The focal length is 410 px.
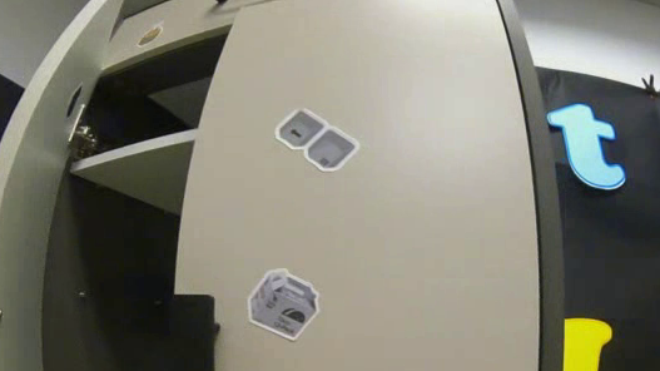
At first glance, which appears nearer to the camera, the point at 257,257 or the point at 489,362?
the point at 489,362

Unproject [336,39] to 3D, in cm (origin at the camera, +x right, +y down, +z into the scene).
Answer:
(0.1, -15.0, 33.8)

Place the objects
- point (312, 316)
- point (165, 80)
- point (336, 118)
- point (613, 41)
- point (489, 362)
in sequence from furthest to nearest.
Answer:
point (613, 41) > point (165, 80) > point (336, 118) > point (312, 316) > point (489, 362)

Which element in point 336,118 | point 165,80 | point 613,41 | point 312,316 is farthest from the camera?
point 613,41

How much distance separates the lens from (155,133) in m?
0.636

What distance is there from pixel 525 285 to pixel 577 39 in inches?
55.12

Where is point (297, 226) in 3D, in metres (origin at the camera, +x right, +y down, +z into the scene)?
(-0.022, 0.030, 0.267)

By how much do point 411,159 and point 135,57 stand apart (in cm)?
44.6

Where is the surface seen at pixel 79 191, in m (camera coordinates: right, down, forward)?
(-0.330, -0.019, 0.461)

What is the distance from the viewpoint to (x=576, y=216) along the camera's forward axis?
0.815m

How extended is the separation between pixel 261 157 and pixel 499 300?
20.0cm

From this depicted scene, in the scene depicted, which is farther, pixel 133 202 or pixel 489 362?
pixel 133 202

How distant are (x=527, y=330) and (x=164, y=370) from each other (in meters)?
0.576

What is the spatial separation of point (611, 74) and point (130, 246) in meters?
1.404

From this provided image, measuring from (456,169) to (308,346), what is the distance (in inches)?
6.43

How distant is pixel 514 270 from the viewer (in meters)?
0.225

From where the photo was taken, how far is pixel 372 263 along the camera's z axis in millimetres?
246

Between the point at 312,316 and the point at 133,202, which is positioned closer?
the point at 312,316

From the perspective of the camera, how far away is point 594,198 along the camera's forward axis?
2.692ft

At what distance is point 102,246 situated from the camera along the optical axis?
49.1 cm

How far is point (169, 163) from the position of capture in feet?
1.559

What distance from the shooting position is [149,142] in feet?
1.409

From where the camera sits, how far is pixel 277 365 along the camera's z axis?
231 mm
